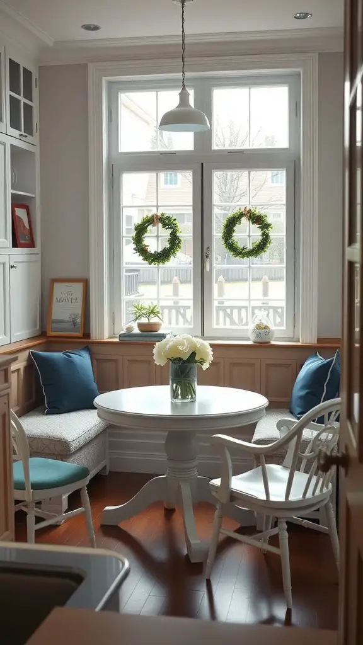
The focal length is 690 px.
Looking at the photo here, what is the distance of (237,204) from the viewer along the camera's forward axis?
16.6ft

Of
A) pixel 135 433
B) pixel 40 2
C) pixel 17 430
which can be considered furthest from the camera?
pixel 135 433

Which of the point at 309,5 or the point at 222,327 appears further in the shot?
the point at 222,327

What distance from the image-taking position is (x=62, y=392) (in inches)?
184

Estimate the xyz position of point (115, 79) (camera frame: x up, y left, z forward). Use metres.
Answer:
(1.78, 0.49, 5.09)

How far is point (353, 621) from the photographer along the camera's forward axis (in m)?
1.22

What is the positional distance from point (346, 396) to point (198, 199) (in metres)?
3.87

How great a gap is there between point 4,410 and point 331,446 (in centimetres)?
148

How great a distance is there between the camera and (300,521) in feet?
11.1

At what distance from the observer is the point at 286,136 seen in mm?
5000

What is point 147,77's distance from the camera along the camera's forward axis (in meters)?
5.07

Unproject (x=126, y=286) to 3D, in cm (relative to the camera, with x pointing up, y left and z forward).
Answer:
(27, 42, 527)

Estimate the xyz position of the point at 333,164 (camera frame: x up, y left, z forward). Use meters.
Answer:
(1.09, -1.05, 4.81)

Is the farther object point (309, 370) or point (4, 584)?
point (309, 370)

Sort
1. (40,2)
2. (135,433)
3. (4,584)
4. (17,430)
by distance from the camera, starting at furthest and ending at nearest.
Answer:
(135,433) → (40,2) → (17,430) → (4,584)

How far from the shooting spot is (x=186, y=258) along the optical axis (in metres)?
5.16

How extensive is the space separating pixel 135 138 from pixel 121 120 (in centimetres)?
17

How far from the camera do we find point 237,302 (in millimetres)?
5129

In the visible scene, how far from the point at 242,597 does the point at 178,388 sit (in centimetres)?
112

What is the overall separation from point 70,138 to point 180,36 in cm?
108

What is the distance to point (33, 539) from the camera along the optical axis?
329cm

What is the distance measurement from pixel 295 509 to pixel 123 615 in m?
2.14

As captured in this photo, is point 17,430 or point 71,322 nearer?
point 17,430
